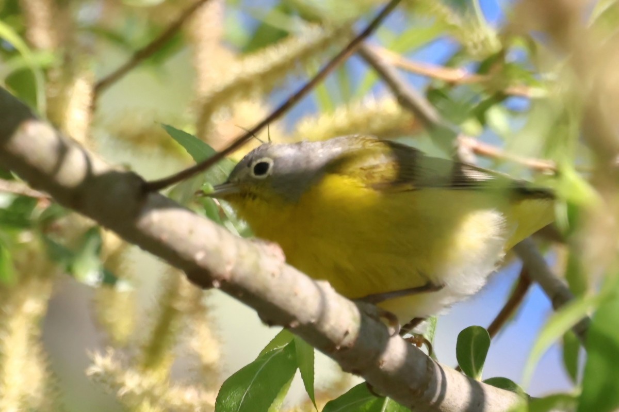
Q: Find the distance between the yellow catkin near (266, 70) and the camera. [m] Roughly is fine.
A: 0.31
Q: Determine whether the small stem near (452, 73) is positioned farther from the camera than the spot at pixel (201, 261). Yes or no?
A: yes
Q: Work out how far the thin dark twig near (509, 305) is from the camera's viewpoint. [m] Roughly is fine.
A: 0.31
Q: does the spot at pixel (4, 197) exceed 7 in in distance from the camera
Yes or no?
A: yes
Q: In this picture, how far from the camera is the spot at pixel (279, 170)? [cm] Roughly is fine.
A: 30
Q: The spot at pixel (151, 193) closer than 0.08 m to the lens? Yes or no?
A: no
